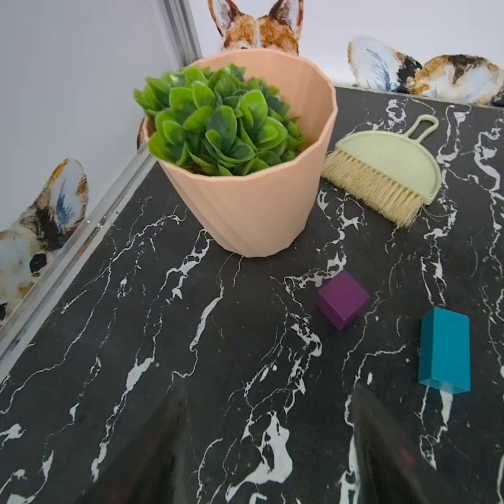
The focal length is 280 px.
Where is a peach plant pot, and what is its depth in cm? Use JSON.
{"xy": [256, 205], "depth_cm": 19.2}
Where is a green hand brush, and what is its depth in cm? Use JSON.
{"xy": [387, 171], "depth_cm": 30.9}
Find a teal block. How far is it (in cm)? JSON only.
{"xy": [443, 349], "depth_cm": 20.0}
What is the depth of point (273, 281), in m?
0.265
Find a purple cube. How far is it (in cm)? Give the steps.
Pixel: (343, 298)
Edge pixels: (326, 283), (356, 316)
Apparent size = √((356 − 326)² + (316 − 283)²) = 45 px
Real size ≈ 3.3 cm
Depth = focal length × real size ÷ apparent size = 280 × 3.3 ÷ 45 = 20.5 cm
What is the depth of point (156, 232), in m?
0.305
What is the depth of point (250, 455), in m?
0.201
